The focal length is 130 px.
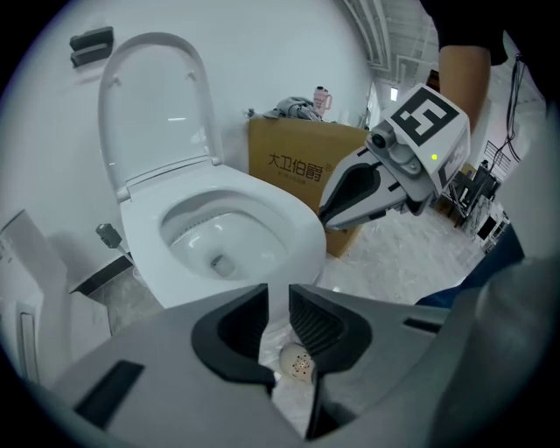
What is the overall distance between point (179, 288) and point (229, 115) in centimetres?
84.0

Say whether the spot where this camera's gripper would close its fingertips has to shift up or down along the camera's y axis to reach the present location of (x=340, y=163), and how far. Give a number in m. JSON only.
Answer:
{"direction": "up", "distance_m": 0.135}

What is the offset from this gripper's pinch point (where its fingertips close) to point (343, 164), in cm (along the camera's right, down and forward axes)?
(8.0, -13.2, 5.1)

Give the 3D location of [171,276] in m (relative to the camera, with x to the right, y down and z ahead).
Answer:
(-0.135, 0.069, 0.134)

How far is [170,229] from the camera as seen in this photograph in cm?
30.4

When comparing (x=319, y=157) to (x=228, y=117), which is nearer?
(x=319, y=157)

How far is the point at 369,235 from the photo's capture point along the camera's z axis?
86.9cm

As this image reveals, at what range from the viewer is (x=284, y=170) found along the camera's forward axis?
68.9 cm

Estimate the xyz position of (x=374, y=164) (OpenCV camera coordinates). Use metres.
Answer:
(0.115, -0.069, 0.132)

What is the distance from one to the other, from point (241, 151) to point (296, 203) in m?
0.708

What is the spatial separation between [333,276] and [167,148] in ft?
2.874

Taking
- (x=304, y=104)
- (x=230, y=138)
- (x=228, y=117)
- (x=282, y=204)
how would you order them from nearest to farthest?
(x=282, y=204) → (x=304, y=104) → (x=228, y=117) → (x=230, y=138)

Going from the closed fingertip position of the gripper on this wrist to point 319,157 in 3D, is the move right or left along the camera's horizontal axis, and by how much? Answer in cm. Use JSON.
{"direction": "right", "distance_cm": 17.3}

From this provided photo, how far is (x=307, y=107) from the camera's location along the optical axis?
506 mm

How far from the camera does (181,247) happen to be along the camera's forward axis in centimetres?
35.0

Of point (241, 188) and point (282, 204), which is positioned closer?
point (282, 204)

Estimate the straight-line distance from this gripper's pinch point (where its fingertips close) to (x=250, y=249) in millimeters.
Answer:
338

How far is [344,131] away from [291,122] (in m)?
0.252

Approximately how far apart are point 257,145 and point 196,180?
1.730ft

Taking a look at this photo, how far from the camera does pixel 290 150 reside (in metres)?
0.613

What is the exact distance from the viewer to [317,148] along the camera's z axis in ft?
1.710

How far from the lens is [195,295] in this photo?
12.8cm

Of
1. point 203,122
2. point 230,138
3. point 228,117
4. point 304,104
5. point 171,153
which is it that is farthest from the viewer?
point 230,138

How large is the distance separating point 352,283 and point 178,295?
0.721 metres

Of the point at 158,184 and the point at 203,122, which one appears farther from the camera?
the point at 203,122

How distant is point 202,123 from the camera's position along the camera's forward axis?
1.230ft

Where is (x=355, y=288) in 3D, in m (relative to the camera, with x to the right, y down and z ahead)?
(0.389, 0.335, 0.572)
